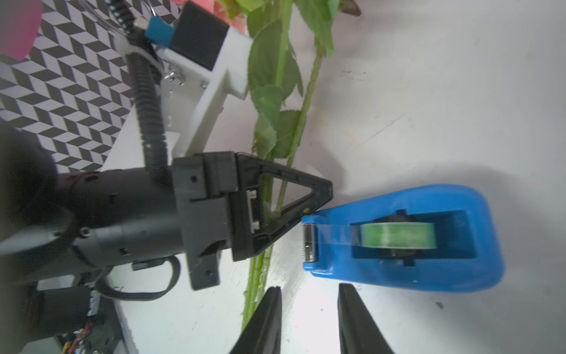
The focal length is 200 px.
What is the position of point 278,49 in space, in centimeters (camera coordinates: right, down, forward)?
(-0.6, -7.9, 12.8)

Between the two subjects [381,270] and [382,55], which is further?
[382,55]

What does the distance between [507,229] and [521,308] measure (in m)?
0.042

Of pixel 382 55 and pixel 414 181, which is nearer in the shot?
pixel 414 181

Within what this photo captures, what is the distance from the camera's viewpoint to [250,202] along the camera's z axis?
0.456ft

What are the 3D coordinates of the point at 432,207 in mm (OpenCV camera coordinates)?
(82, 14, 112)

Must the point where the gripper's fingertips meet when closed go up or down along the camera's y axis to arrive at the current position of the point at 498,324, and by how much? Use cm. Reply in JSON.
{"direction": "down", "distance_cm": 2.9}

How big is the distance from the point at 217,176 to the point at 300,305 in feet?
0.427

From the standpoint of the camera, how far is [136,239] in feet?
0.364

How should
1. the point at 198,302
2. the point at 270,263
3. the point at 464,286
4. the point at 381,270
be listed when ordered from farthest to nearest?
the point at 198,302 → the point at 270,263 → the point at 381,270 → the point at 464,286

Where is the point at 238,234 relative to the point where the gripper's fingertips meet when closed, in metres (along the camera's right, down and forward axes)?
(-0.036, -0.019, 0.031)

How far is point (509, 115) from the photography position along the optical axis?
13.7 centimetres

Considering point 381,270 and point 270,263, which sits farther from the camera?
point 270,263

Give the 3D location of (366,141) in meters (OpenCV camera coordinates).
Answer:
(0.071, -0.033, 0.179)

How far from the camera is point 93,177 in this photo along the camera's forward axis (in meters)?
0.113

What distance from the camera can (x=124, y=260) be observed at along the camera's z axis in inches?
4.53

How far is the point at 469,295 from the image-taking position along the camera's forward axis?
0.126m

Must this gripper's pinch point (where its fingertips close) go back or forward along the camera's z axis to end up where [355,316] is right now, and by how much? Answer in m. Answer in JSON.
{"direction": "back", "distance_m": 0.025}

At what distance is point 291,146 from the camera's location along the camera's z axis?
15.3cm

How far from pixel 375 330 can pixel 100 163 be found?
2.196 feet

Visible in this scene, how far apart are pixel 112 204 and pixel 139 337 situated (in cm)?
25.1

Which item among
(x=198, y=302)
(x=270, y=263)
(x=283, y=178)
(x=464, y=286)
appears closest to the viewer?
(x=464, y=286)

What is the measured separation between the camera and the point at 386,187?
0.161 m

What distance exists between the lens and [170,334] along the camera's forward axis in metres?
0.235

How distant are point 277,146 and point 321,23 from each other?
3.37 inches

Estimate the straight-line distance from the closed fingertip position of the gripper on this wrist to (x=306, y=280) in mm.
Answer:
86
